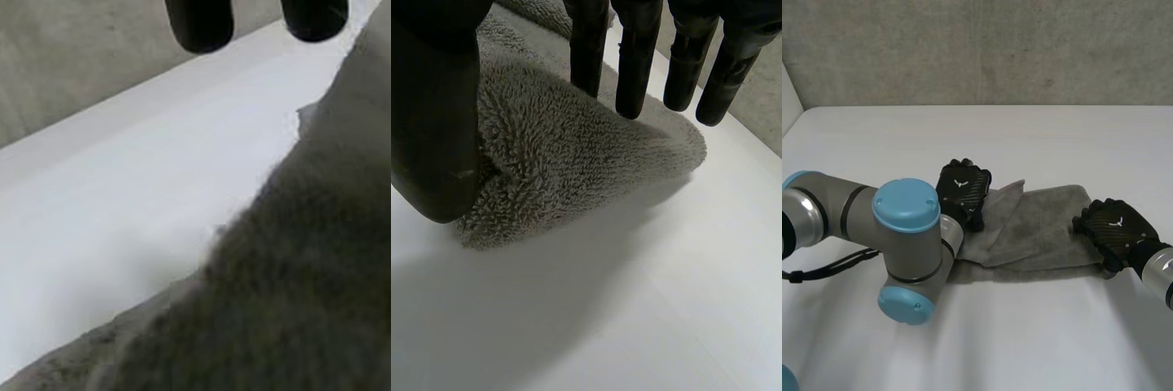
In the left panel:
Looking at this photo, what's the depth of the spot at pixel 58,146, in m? Close to 0.507 m.
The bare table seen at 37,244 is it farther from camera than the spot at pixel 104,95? No
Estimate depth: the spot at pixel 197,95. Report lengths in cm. It's roughly 47.8 cm from the lens.
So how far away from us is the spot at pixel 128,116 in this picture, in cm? It's 50.9 cm away.
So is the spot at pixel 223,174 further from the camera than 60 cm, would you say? No
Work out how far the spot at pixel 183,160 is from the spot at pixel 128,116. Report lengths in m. The distance is about 0.172 m.
